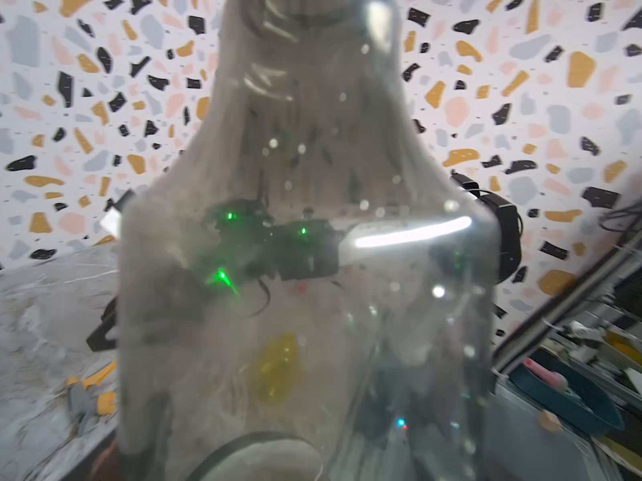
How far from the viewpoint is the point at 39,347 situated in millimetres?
404

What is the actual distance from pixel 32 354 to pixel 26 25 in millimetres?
512

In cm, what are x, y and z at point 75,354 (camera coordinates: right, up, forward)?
(-43.3, -18.7, 42.0)

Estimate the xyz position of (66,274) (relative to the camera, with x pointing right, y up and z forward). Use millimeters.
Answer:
(-561, -70, 530)

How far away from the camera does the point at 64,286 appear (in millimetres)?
506

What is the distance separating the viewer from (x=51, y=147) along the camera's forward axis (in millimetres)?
495

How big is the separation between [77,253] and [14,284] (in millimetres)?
130

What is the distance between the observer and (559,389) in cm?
78.5

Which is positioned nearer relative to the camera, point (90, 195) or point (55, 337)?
point (55, 337)

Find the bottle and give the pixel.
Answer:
(306, 249)

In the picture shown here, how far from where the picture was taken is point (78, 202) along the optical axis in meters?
0.582

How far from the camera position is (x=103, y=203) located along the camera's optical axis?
2.081 ft

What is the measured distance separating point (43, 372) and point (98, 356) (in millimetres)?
75

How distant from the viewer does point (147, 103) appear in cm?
63.2

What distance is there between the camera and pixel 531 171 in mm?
659

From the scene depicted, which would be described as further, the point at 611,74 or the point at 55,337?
the point at 611,74

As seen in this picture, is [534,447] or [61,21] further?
[534,447]

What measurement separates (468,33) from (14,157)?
0.948 m
